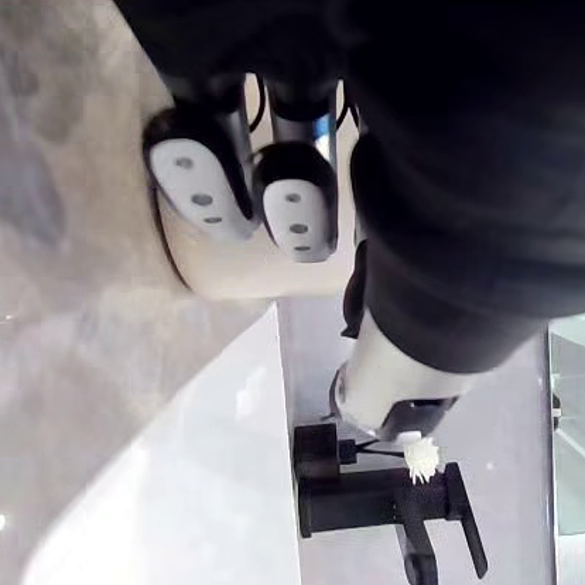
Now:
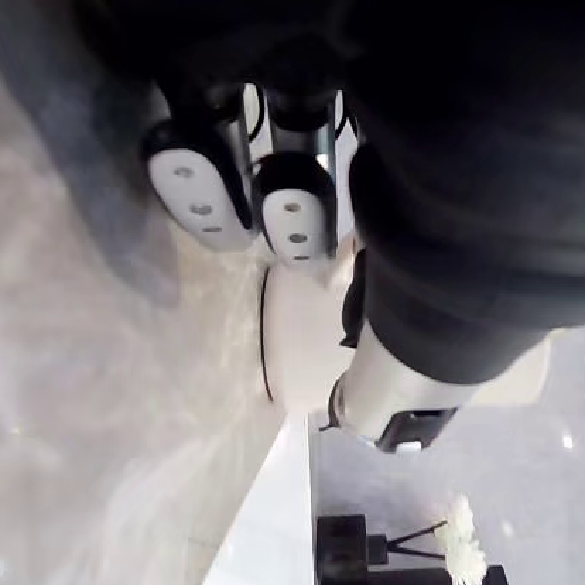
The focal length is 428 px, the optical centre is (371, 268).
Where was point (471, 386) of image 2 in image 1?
on the gripper
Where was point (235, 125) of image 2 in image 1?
on the gripper
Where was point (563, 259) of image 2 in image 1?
on the gripper
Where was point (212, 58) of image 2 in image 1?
on the gripper
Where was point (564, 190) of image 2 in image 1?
on the gripper
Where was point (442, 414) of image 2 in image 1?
on the gripper
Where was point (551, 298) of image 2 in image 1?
on the gripper
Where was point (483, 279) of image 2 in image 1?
on the gripper
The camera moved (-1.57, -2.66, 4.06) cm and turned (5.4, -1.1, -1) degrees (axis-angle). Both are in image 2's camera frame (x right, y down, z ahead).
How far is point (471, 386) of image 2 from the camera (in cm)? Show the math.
Same point in image 1: it moves with the camera, so can't triangulate
Estimated depth ≈ 8.6 cm
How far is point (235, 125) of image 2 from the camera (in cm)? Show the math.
Same point in image 1: it moves with the camera, so can't triangulate
Estimated depth ≈ 10.5 cm
